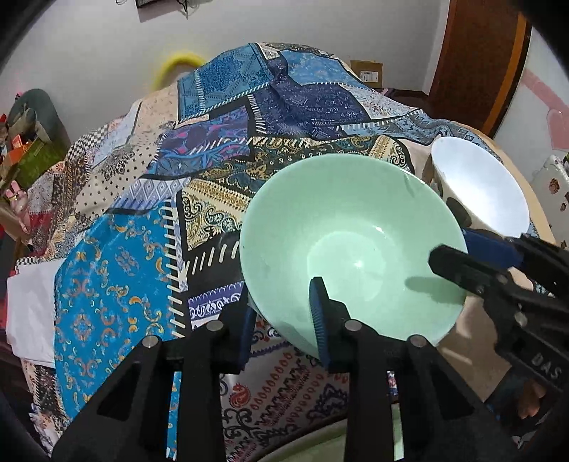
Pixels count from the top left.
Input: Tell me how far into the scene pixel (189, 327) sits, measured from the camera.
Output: Approximately 14.4 centimetres
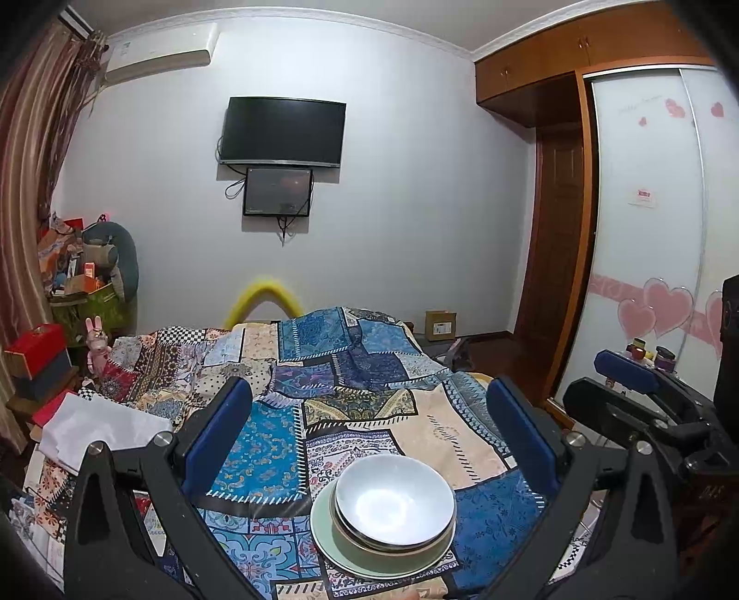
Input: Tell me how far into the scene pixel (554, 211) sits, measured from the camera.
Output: Approximately 189.1 centimetres
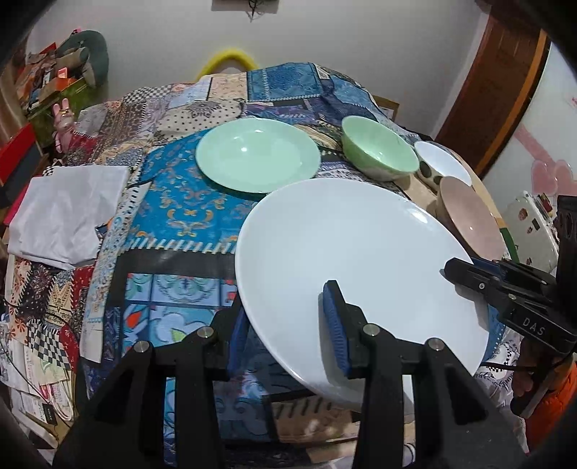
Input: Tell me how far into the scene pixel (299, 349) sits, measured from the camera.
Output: Approximately 9.5 centimetres
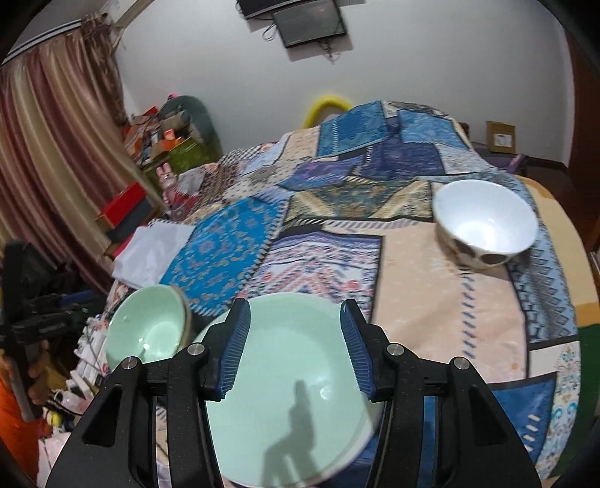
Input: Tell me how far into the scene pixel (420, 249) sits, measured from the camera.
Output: Approximately 25.1 centimetres
